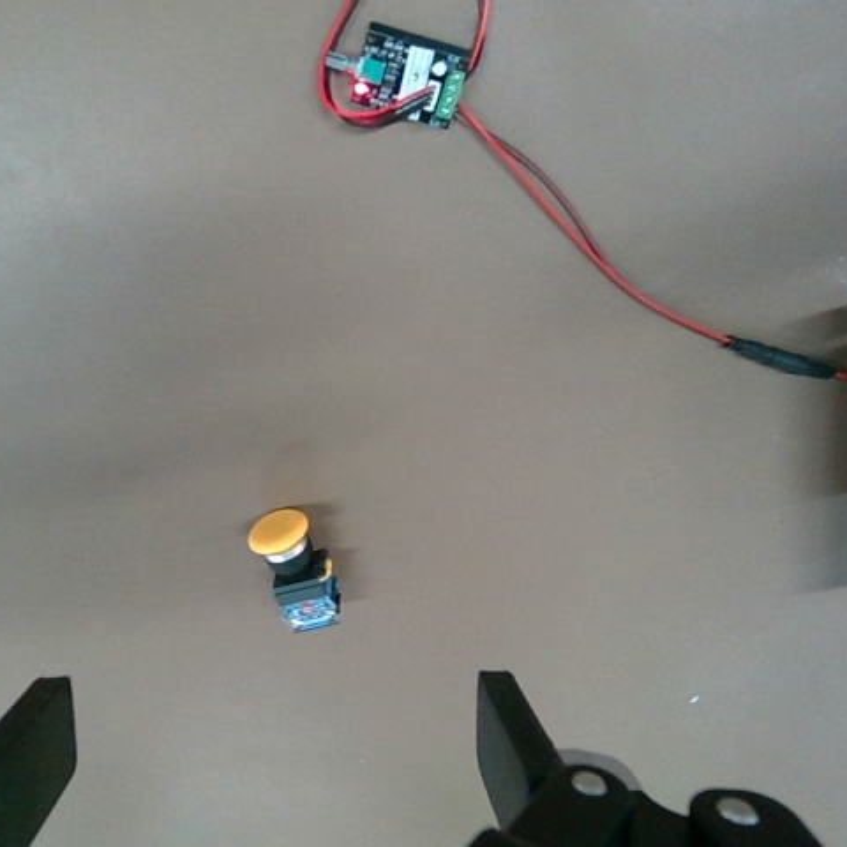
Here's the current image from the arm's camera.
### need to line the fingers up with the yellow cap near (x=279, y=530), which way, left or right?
Left

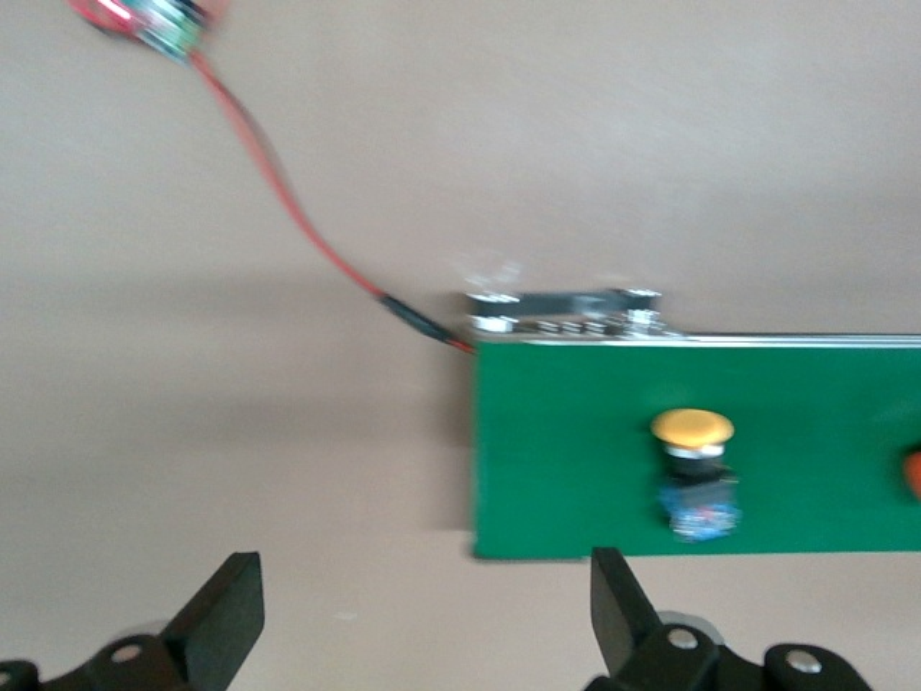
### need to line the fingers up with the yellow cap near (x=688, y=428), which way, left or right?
Right

